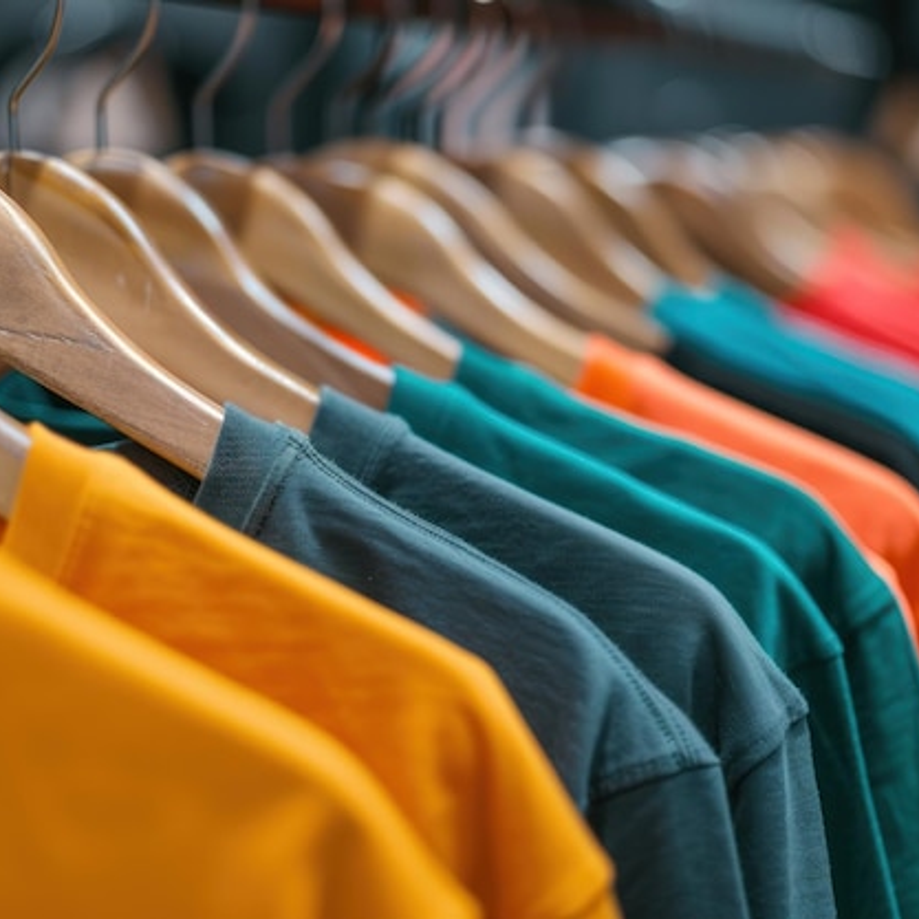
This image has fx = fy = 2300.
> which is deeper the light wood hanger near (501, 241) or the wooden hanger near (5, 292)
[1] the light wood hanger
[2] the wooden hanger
1
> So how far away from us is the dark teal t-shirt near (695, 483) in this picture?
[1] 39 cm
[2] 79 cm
2
